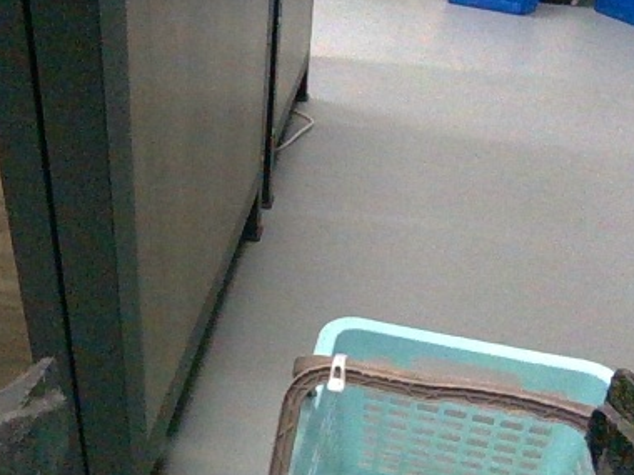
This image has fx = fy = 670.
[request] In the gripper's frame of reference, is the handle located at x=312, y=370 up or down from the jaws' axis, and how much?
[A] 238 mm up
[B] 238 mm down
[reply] B
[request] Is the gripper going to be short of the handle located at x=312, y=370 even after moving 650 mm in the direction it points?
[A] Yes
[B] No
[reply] B
